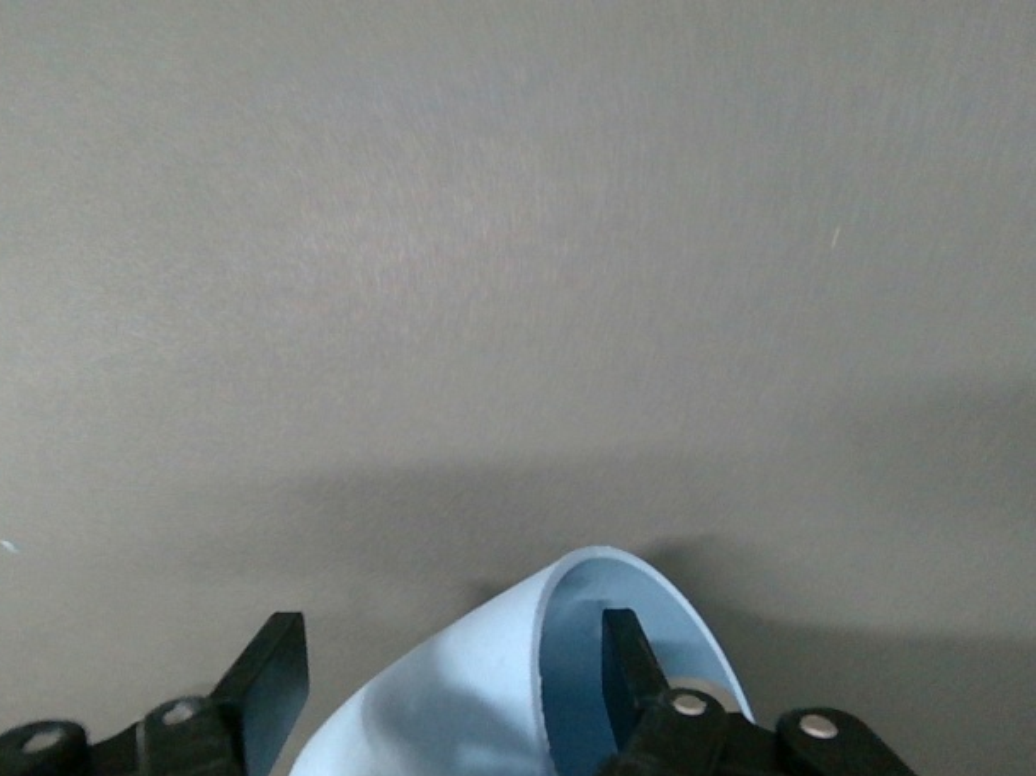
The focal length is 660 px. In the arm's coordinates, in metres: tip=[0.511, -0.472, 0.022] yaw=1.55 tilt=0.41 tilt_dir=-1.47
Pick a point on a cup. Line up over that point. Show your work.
Cup: at (460, 717)
Going straight down, the gripper lands at: (455, 665)
Gap right in the image ≈ 0.023 m
Gap up in the image ≈ 0.015 m (measured parallel to the ground, though from here the point appears below the landing spot)
Image right, in the arm's axes = (cos(yaw), sin(yaw)) = (cos(1.55), sin(1.55)) = (0.021, 1.000)
Image up, in the arm's axes = (-sin(yaw), cos(yaw)) = (-1.000, 0.021)
Move = gap right × image right + gap up × image up = 0.023 × (0.021, 1.000) + 0.015 × (-1.000, 0.021) = (-0.015, 0.023) m
Target = tip + move = (0.511, -0.472) + (-0.015, 0.023) = (0.496, -0.449) m
Length of the move = √((-0.015)² + 0.023²) = 0.027 m
Lined up already (within 0.02 m)? 0.027 ≥ 0.02, so no
